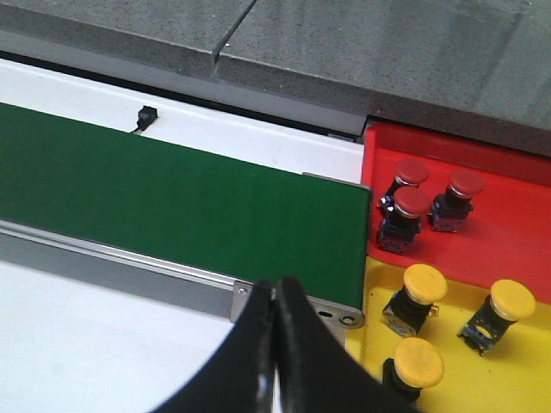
The real-world width of the red button at <410, 171> is close to 4 centimeters.
The real-world width of the yellow button at <417, 361> is close to 4 centimeters.
Depth comparison of the green conveyor belt and the yellow button at <417, 361>: the farther is the green conveyor belt.
Of the two, the red button at <410, 171> and the yellow tray at <508, 380>, the farther is the red button.
The distance between the lens and the red tray at <502, 241> is 52 centimeters.
